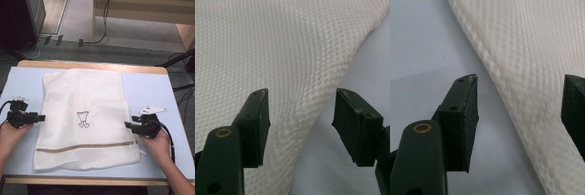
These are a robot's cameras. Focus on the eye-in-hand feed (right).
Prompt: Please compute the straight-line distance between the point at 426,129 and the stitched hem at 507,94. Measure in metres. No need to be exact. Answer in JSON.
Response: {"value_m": 0.05}

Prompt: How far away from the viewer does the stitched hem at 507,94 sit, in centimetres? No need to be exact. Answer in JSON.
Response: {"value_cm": 11}

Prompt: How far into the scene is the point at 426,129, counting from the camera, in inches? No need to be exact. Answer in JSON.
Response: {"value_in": 3}

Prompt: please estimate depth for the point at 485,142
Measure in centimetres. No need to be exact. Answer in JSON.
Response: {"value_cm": 12}

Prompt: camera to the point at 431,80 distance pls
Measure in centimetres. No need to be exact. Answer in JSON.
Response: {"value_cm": 12}

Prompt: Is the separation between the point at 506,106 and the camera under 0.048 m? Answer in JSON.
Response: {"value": false}

